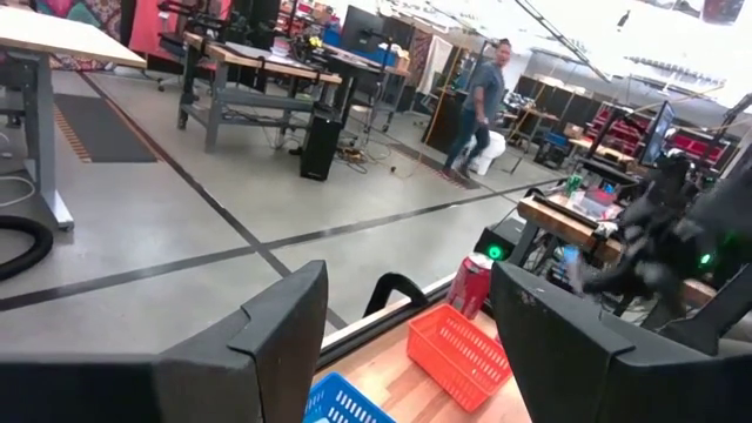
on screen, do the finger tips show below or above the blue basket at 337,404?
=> Above
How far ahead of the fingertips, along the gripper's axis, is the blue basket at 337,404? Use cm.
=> Roughly 23.9 cm
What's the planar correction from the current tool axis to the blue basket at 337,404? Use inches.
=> Left 2.3 in, down 11.8 in
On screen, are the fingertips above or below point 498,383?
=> Above
